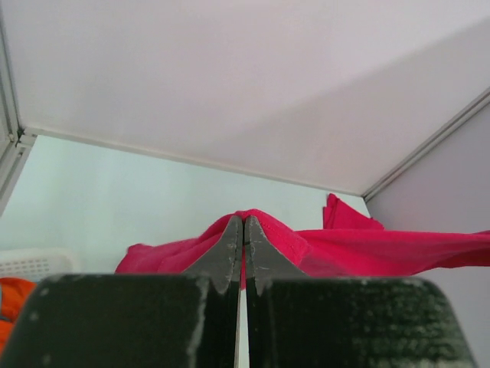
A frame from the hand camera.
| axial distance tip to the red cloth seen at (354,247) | 2.7 centimeters. |
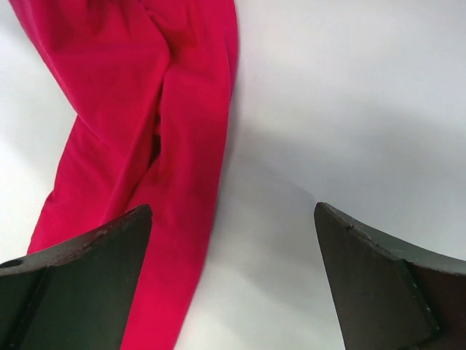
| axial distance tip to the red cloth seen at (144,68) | 8.6 centimeters. |
